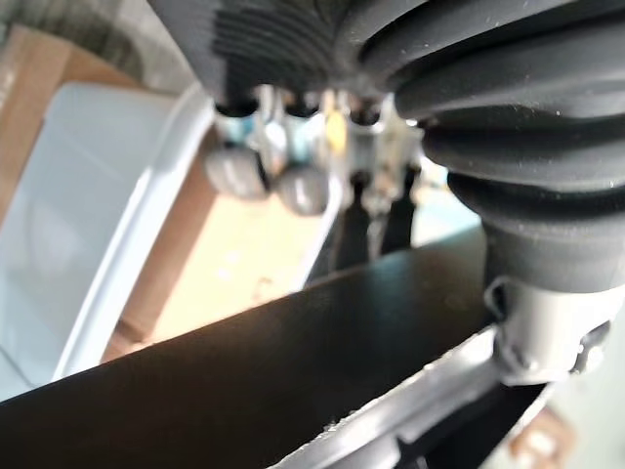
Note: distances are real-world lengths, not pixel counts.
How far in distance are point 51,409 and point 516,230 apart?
0.423ft

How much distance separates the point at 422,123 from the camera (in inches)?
3.18

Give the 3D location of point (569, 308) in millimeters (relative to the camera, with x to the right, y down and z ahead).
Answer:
(92, 24, 111)

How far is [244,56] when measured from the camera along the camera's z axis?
0.079 metres

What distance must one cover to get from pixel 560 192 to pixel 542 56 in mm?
31

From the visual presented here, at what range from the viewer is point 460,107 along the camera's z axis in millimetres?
64

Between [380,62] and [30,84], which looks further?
[30,84]

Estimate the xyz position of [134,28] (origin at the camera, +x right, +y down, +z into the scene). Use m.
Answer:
(-0.399, -0.459, 0.624)

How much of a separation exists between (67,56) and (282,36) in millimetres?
524

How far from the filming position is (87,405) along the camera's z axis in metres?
0.087

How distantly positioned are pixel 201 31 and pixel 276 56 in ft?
0.061

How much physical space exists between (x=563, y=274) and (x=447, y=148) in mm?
67

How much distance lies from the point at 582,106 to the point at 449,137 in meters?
0.026

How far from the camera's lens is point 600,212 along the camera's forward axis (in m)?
0.064

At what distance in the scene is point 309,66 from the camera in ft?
0.267

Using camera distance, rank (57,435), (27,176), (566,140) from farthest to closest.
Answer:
1. (27,176)
2. (57,435)
3. (566,140)

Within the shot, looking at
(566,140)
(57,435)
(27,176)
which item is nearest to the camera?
(566,140)

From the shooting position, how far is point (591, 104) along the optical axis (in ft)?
0.166

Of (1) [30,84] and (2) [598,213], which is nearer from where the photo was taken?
(2) [598,213]

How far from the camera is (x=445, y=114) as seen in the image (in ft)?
0.227

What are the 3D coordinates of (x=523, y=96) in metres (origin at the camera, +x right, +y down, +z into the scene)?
(0.035, -0.026, 0.052)

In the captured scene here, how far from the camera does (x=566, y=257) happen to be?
9.6 cm

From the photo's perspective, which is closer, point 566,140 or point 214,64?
point 566,140
